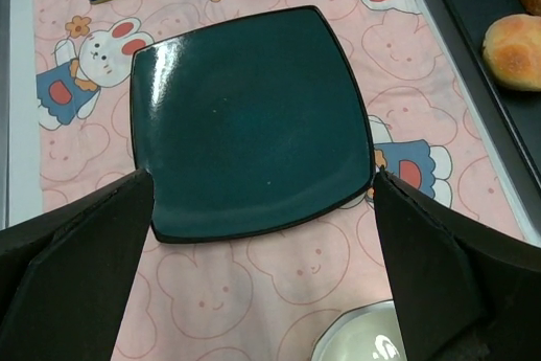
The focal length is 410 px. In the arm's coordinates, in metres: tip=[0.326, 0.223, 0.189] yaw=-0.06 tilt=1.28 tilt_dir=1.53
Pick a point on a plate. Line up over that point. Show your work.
Plate: at (250, 118)
Where the gripper would land: (289, 245)
Gap right in the picture ≈ -0.031 m
Gap up in the picture ≈ 0.097 m
Picture right, in the arm's axes = (cos(yaw), sin(yaw)) = (cos(-0.06), sin(-0.06)) = (0.998, -0.060)
Picture up, in the arm's axes = (-sin(yaw), cos(yaw)) = (0.060, 0.998)
Move = gap right × picture right + gap up × picture up = -0.031 × (0.998, -0.060) + 0.097 × (0.060, 0.998) = (-0.025, 0.099) m
Target = tip + move = (0.326, 0.223) + (-0.025, 0.099) = (0.301, 0.322) m
Distance to move = √((-0.025)² + 0.099²) = 0.102 m
Already lined up (within 0.02 m)? 0.102 ≥ 0.02, so no
